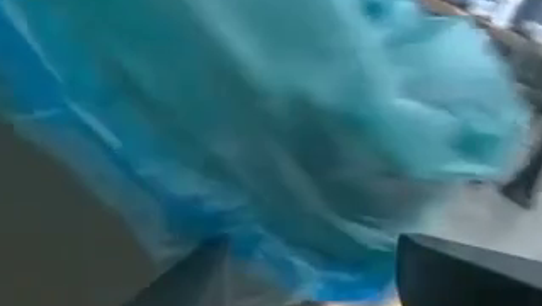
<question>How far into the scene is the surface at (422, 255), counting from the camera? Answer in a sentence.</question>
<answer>In this image, the depth of the surface at (422, 255) is roughly 0.095 metres.</answer>
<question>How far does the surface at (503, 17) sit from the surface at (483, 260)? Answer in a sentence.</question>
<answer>The surface at (483, 260) and the surface at (503, 17) are 3.541 metres apart.</answer>
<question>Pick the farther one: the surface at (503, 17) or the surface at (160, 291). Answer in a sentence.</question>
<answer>Checking the surface at (503, 17) against the surface at (160, 291), the farther from the camera turns out to be the surface at (503, 17).</answer>
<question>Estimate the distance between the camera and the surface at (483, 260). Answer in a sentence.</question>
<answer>From the look of it, the surface at (483, 260) is 0.080 metres from the camera.</answer>
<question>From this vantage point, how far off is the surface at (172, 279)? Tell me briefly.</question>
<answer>The surface at (172, 279) is at a depth of 0.085 metres.</answer>
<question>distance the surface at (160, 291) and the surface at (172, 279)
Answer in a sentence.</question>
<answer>Measured in 3D, the distance from the surface at (160, 291) to the surface at (172, 279) is 0.005 metres.</answer>
